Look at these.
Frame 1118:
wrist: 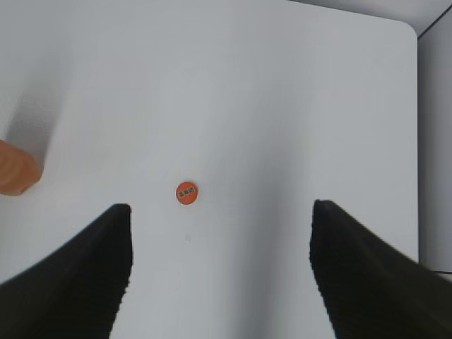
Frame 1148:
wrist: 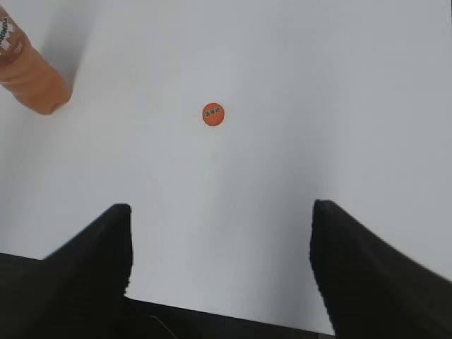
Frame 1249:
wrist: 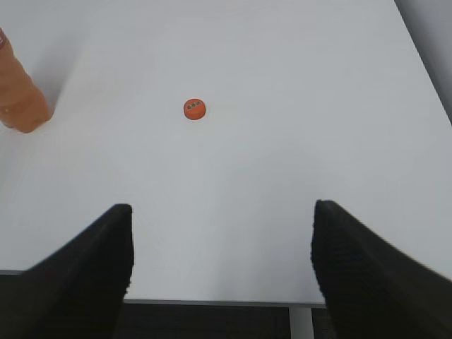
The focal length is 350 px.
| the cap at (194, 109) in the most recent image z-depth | 17.8 in |
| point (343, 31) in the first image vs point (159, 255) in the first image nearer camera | Point (159, 255) in the first image |
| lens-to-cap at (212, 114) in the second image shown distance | 18.0 in |
